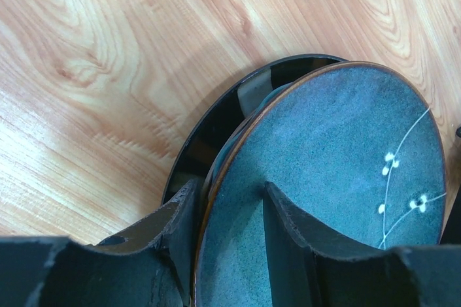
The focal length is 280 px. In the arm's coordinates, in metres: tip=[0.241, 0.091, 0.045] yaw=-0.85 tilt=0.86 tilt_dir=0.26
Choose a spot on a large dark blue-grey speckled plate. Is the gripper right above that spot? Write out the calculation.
Large dark blue-grey speckled plate: at (339, 142)
Going straight down, the gripper lands at: (232, 186)
Error right in the picture ≈ 0.064 m
Error up in the picture ≈ 0.022 m
Picture right, in the arm's axes = (cos(yaw), sin(yaw)) = (cos(-0.85), sin(-0.85)) = (0.660, -0.751)
Picture up, in the arm's axes = (-sin(yaw), cos(yaw)) = (0.751, 0.660)
Move = error right · picture right + error up · picture up = 0.064 · (0.660, -0.751) + 0.022 · (0.751, 0.660) = (0.059, -0.034) m
Target = tip + move = (0.241, 0.091) + (0.059, -0.034) = (0.300, 0.057) m
Length of the move = √(0.059² + (-0.034)²) = 0.068 m
Lined up (within 0.02 m)? 0.068 ≥ 0.02, so no
